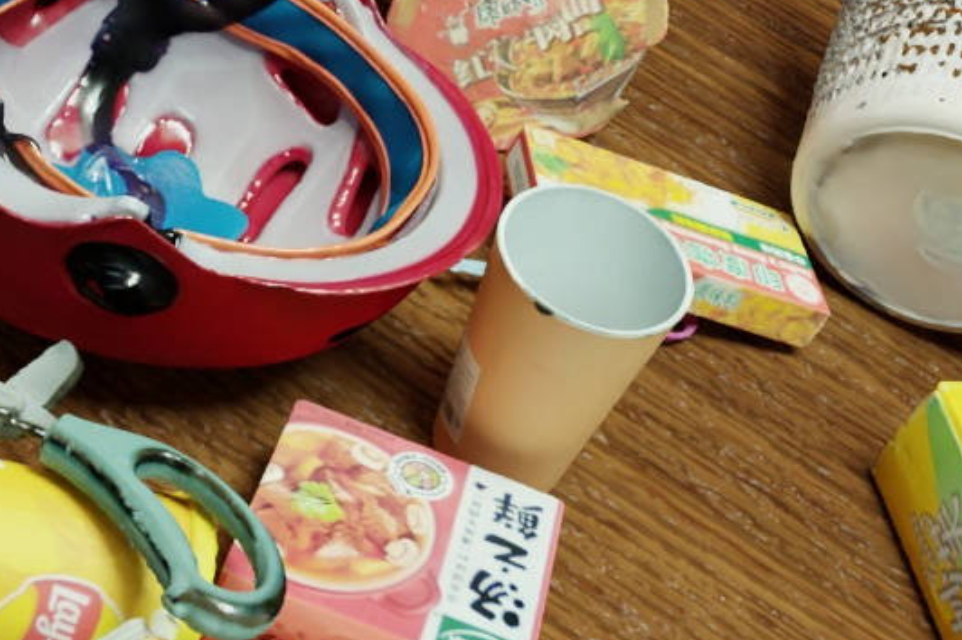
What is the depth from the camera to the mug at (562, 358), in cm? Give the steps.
Edges: (615, 195), (508, 477)
True size across the line of sight ≈ 12.0 cm
Apparent size = √((615 - 508)² + (477 - 195)²) = 302 px
Focal length ≈ 1660 px
Depth = focal length × true size / apparent size = 1660 × 12.0 / 302 = 66.0 cm
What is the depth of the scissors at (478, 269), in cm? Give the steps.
Edges: (451, 269), (695, 333)
True size across the line of sight ≈ 11.8 cm
Apparent size = √((695 - 451)² + (333 - 269)²) = 252 px
Depth = focal length × true size / apparent size = 1660 × 11.8 / 252 = 77.7 cm
